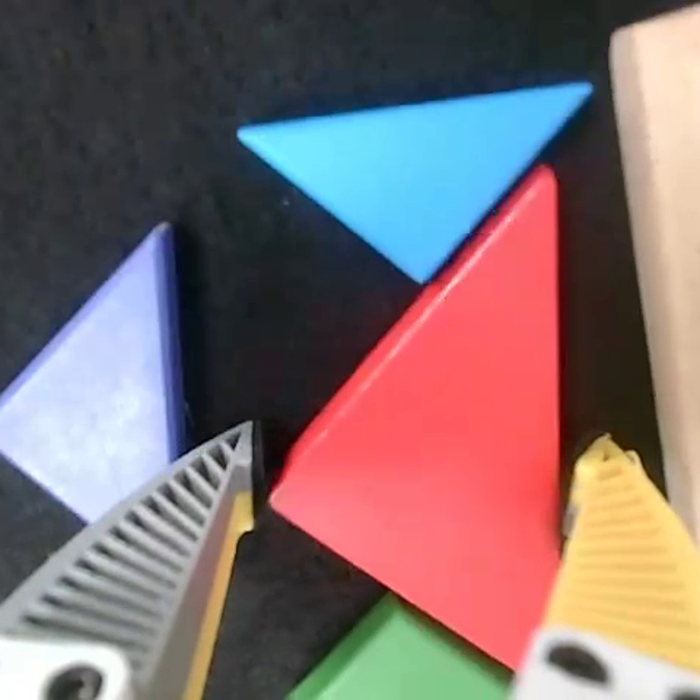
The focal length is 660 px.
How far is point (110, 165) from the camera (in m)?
0.101
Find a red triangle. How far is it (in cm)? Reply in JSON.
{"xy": [425, 473], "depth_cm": 10.7}
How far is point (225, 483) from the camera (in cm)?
10.1
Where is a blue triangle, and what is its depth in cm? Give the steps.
Position in the image: (411, 175)
Opposite edges: (414, 105), (435, 268)
Span in the image = sqrt((435 - 414)^2 + (268 - 105)^2) = 164 px
Physical span: about 2.4 cm
Depth = focal length * physical span / span in the image = 660 * 2.4 / 164 = 9.7 cm
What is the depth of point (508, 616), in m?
0.116
